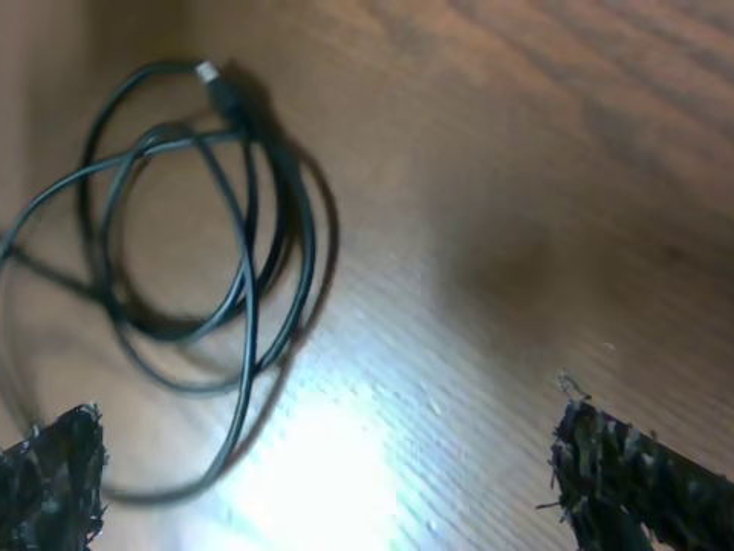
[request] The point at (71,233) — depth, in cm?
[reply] approx. 24.1 cm
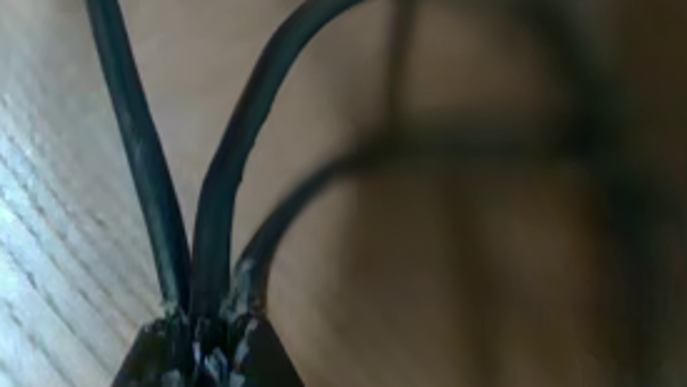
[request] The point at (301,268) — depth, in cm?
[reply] approx. 17.7 cm
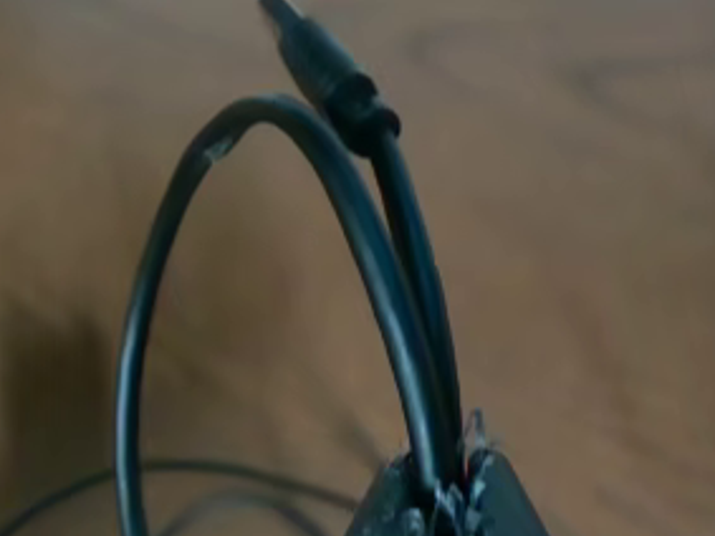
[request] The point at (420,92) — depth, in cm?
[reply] approx. 50.7 cm
